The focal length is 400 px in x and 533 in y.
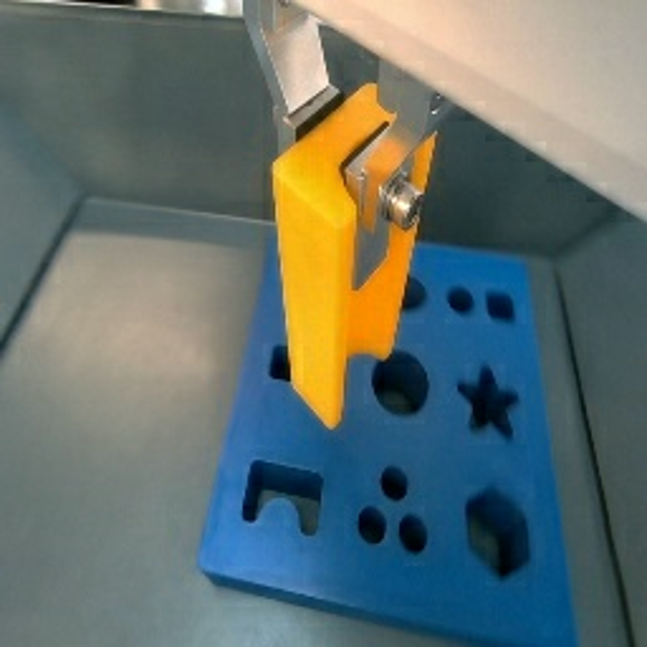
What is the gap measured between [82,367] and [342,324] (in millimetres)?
317

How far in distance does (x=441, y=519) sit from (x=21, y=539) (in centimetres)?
30.9

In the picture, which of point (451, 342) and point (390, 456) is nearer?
point (390, 456)

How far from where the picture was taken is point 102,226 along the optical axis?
440mm

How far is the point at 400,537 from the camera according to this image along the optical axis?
265mm

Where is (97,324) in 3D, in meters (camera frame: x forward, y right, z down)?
(0.382, -0.213, 0.001)

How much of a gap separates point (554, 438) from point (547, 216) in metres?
0.16

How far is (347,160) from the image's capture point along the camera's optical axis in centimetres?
11.6

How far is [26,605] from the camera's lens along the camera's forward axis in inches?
10.94

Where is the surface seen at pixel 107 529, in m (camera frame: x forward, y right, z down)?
(0.300, -0.160, 0.119)

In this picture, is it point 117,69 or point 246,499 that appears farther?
point 117,69

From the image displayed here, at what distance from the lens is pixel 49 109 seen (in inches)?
15.53

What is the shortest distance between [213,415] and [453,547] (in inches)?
8.03

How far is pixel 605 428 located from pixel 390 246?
0.27m

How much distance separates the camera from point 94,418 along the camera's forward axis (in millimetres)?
339

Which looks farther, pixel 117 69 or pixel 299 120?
pixel 117 69

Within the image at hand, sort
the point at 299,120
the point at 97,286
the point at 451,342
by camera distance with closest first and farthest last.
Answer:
1. the point at 299,120
2. the point at 451,342
3. the point at 97,286

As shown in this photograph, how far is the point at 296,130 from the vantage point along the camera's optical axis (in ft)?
0.39

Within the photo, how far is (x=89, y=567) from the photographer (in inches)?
11.35

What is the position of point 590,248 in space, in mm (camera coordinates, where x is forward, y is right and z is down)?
(373, 261, -53)

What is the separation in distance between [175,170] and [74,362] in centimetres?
17.7

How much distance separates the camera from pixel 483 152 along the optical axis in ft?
1.19

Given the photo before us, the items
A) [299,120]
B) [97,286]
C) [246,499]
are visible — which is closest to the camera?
[299,120]
